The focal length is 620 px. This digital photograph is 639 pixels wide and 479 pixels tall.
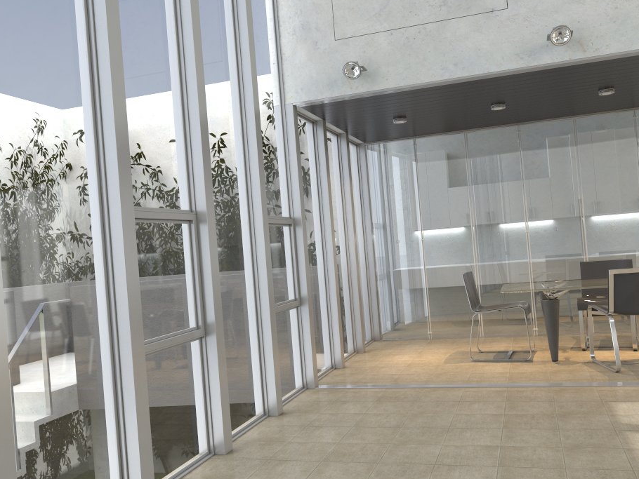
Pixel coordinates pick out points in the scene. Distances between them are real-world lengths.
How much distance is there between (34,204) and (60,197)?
180mm

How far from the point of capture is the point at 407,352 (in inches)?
290

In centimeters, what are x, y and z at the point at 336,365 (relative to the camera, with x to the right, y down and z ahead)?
(18, 137, 673)

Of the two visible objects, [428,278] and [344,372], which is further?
[428,278]

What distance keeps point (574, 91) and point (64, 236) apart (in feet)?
17.1

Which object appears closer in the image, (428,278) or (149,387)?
(149,387)

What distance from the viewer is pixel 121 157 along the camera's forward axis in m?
3.30

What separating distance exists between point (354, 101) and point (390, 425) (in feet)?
10.1

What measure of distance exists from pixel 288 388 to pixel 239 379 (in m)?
1.00

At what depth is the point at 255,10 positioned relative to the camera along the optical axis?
5.51 metres

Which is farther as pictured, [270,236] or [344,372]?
[344,372]

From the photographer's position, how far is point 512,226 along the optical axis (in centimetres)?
788

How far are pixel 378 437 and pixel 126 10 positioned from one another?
10.3 feet

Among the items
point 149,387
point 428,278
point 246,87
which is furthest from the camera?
point 428,278

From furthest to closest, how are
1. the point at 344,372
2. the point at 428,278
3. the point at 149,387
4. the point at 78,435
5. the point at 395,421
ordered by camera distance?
1. the point at 428,278
2. the point at 344,372
3. the point at 395,421
4. the point at 149,387
5. the point at 78,435

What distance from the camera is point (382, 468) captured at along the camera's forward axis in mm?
3621

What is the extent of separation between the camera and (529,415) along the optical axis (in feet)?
14.5

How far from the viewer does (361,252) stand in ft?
27.3

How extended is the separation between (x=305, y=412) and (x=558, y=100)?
14.0 ft

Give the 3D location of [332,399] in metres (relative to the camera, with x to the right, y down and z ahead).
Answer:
(0.11, 1.38, 5.37)

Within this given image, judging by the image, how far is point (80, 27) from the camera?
3252 mm

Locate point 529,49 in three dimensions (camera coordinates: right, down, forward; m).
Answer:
(1.77, -1.60, 5.21)

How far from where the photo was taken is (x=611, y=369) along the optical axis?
18.3 ft
